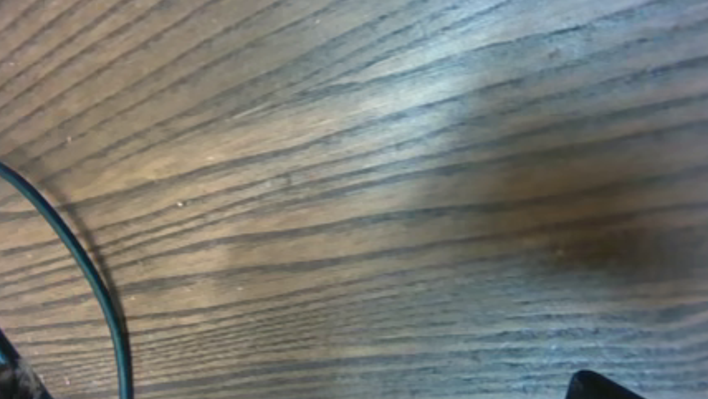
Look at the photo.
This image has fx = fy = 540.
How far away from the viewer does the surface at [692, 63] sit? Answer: 11.7 centimeters from the camera.
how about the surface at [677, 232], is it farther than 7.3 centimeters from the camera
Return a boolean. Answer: True
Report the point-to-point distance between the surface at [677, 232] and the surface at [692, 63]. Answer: ~3.6 centimeters
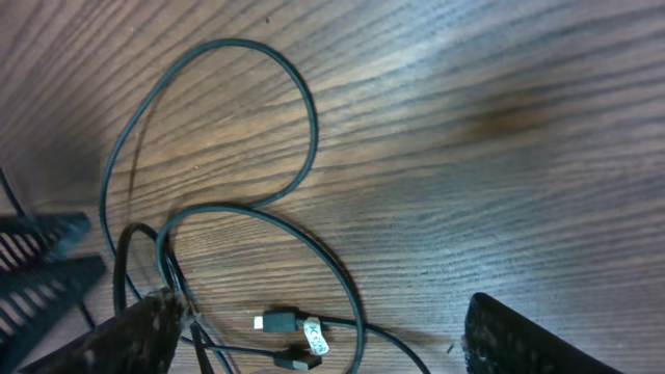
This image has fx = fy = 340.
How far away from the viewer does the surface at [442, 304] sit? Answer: 16.8 centimeters from the camera.
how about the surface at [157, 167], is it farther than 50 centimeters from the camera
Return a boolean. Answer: False
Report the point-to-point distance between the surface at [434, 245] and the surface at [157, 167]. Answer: ~16.9 centimeters
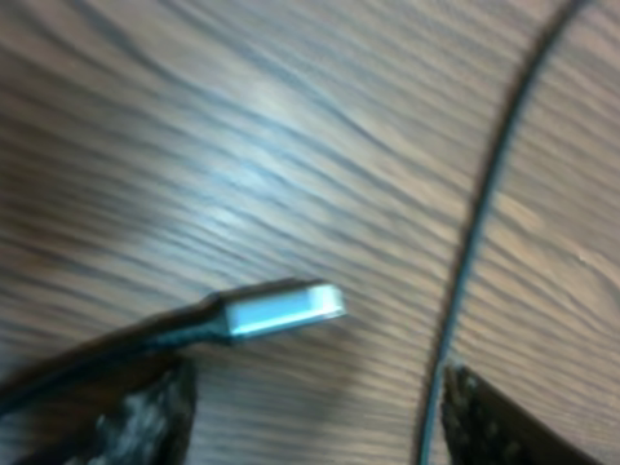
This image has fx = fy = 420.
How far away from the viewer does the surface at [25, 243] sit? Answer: 8.2 centimeters from the camera.
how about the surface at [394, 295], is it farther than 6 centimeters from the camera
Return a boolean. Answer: True
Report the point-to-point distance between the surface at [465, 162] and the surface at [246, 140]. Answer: ~6.8 centimeters
